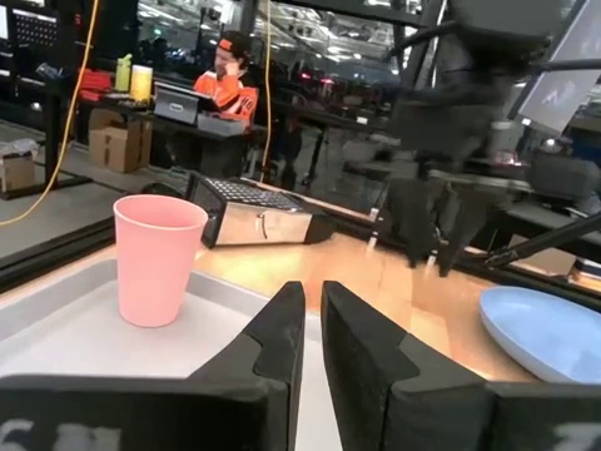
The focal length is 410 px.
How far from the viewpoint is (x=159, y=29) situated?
3415 mm

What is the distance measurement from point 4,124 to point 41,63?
7.213 ft

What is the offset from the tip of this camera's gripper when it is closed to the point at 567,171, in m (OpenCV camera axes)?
(0.179, -0.057, 0.178)

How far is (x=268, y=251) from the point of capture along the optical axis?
60.7 cm

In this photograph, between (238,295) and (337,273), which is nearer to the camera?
(238,295)

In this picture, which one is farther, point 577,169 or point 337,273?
point 337,273

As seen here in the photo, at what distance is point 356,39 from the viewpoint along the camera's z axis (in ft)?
10.747

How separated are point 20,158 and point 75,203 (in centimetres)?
41.4

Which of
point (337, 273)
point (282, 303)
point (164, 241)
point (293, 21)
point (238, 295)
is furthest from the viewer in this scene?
point (293, 21)

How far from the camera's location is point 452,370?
63 millimetres

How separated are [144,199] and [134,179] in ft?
10.215

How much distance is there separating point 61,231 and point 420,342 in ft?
8.302

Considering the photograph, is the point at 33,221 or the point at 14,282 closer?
the point at 14,282

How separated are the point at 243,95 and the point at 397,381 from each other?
2415 millimetres

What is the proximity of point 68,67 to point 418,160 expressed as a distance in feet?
7.182

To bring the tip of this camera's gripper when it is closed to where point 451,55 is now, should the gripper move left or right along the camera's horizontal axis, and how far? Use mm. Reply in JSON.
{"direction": "right", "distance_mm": 113}

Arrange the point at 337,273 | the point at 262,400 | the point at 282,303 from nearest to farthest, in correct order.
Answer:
the point at 262,400 → the point at 282,303 → the point at 337,273

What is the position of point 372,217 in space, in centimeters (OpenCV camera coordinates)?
(14.7, -1.7, 85.4)

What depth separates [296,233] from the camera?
2.137ft

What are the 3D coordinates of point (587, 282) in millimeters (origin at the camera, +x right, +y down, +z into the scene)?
(541, 108, 795)

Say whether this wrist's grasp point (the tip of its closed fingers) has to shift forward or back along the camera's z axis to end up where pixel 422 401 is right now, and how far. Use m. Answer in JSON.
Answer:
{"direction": "back", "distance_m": 0.060}

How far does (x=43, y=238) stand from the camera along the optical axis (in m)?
2.074

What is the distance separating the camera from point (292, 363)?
0.064 m

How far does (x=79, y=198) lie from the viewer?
268.0cm

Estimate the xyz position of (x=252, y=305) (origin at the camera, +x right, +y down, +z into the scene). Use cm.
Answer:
(-5.3, 8.6, 43.4)

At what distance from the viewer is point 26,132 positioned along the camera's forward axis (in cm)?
348.8

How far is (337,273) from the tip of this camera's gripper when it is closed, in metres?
0.492
